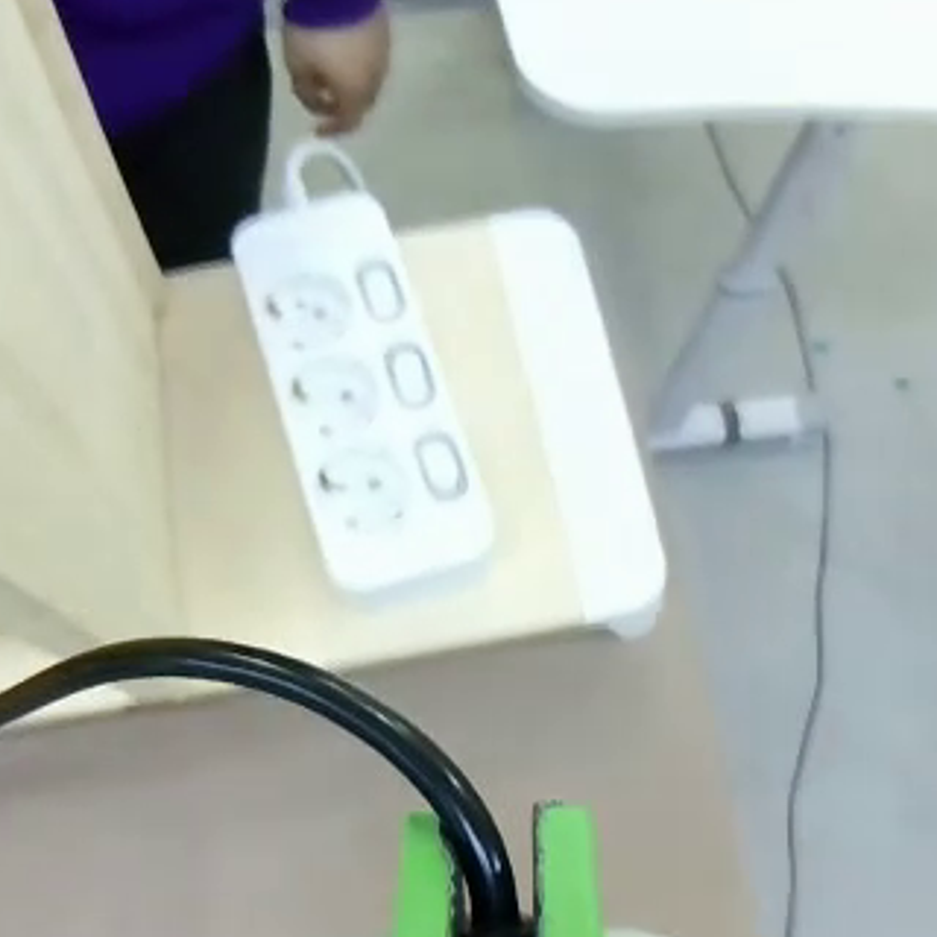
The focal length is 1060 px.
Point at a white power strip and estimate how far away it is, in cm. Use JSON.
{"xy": [387, 469], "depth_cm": 41.6}
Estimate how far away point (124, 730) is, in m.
0.474
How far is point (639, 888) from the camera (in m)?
0.472
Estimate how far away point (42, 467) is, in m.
0.264
